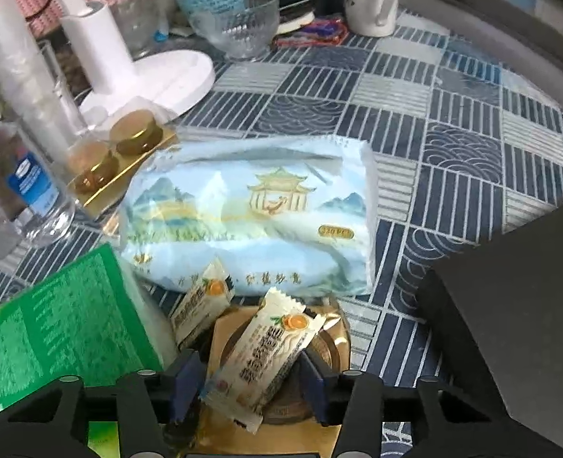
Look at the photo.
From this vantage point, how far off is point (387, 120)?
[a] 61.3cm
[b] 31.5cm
b
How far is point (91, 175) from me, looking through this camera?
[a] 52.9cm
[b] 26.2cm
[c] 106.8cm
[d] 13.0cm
b
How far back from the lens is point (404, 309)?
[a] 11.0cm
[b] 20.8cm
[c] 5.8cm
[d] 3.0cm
b
